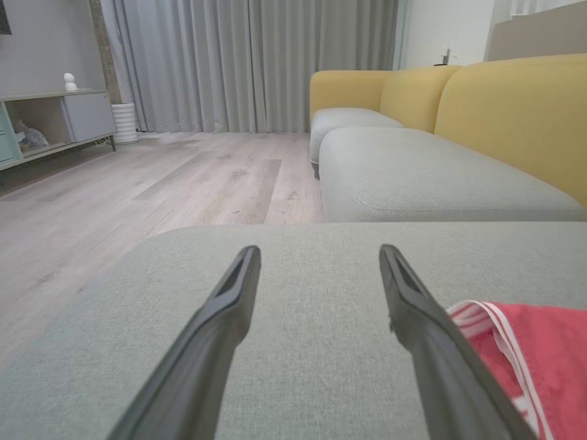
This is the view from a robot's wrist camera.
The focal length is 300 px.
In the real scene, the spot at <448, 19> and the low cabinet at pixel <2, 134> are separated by 2844 mm, point to point.
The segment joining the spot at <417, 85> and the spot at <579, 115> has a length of 1239 mm.
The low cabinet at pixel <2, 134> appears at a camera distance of 1684 mm.
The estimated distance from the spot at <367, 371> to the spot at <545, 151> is 939 mm.
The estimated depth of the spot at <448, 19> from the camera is 2031 mm.
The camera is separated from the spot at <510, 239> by 376 mm.
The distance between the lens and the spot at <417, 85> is 1791 mm.
